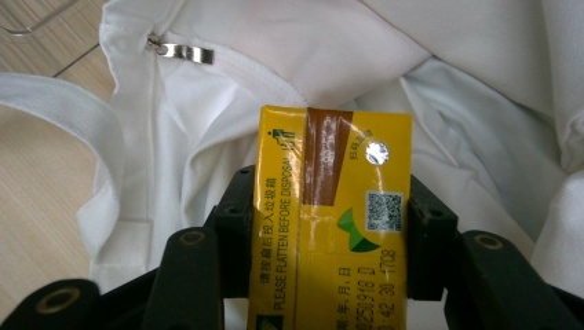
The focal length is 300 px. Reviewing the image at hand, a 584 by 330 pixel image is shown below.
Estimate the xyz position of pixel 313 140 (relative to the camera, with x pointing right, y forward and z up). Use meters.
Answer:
(0.006, 0.079, 0.006)

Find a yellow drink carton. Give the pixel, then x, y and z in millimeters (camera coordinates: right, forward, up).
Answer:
[334, 212], at (11, 77, -12)

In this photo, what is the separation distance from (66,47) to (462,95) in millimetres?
239

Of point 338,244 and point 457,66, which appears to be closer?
point 338,244

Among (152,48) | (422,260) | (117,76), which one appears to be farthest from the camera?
(152,48)

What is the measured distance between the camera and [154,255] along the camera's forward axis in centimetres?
16.4

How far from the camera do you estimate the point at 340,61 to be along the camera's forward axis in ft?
0.489

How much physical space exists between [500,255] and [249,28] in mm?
159

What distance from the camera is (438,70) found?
0.551ft

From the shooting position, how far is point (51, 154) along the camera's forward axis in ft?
0.574

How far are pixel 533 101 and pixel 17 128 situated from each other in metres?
0.280

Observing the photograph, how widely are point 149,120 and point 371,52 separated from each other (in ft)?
0.415

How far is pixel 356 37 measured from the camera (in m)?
0.155

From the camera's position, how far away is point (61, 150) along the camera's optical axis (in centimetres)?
17.6

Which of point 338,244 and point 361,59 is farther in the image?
point 361,59

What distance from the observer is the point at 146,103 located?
16.6 cm

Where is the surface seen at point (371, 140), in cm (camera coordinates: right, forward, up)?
(2.1, 7.9, 0.6)

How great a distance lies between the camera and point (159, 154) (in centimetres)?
15.7
